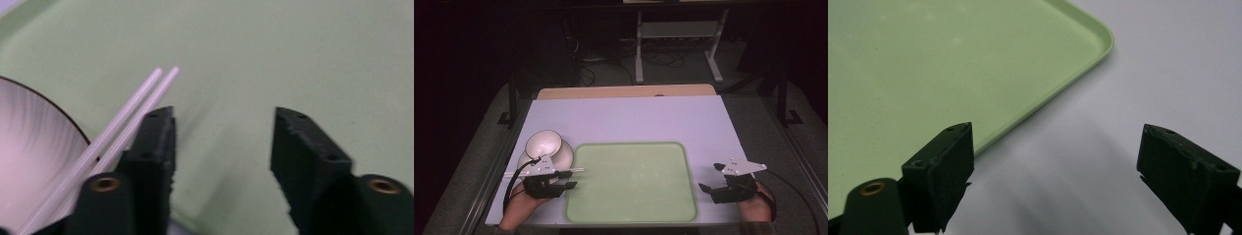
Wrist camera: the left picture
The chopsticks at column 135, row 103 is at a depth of 16.7 centimetres.
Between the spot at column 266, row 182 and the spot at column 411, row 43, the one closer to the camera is the spot at column 266, row 182.
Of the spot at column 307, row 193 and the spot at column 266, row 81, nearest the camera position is the spot at column 307, row 193.
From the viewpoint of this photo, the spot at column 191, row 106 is 17.0 centimetres away.
